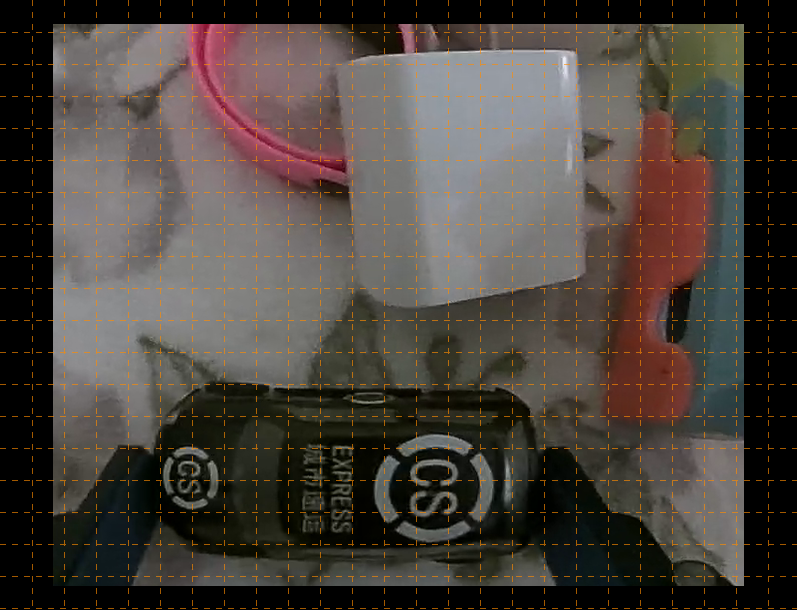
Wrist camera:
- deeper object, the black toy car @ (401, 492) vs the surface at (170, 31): surface at (170, 31)
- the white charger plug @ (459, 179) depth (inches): 3.8
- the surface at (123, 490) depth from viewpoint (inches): 3.6
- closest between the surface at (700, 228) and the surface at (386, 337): surface at (700, 228)
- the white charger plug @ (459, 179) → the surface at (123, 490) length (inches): 3.0
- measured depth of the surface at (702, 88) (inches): 4.2
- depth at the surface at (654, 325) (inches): 4.3
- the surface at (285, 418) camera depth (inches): 3.9
